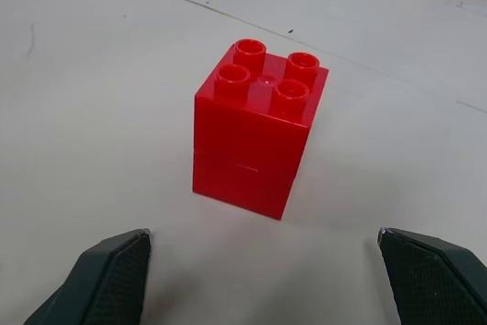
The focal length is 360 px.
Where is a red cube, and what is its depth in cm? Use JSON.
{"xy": [257, 126], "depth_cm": 9.1}
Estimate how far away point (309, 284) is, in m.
0.101
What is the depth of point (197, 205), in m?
0.116
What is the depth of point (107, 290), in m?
0.067
